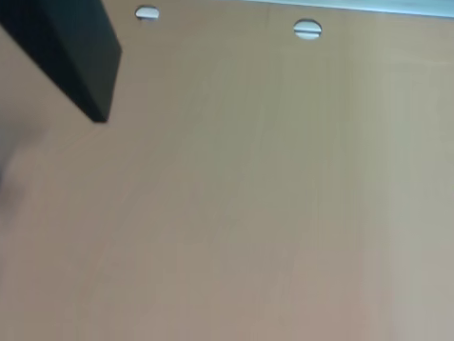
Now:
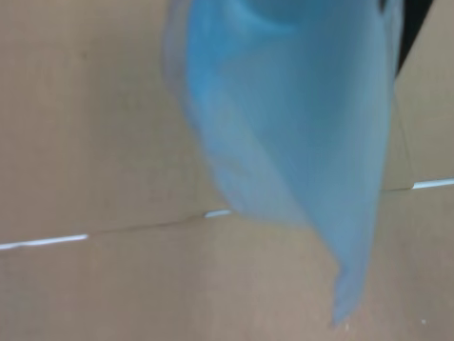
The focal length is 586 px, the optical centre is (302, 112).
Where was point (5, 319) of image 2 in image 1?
out of view
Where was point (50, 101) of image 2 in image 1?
out of view
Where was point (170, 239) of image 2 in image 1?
out of view
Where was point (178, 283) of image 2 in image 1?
out of view
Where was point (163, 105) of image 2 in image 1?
out of view
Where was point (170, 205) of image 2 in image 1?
out of view
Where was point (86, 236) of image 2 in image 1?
out of view
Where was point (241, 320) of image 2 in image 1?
out of view
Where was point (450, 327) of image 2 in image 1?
out of view
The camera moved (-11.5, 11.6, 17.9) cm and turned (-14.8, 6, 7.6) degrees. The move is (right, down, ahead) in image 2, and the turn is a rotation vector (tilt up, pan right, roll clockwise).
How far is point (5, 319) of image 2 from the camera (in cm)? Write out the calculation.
In image 1: out of view, so can't triangulate
Depth by eye ~ 19.4 cm
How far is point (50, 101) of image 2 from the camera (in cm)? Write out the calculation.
In image 1: out of view, so can't triangulate
Depth by eye ~ 22.6 cm
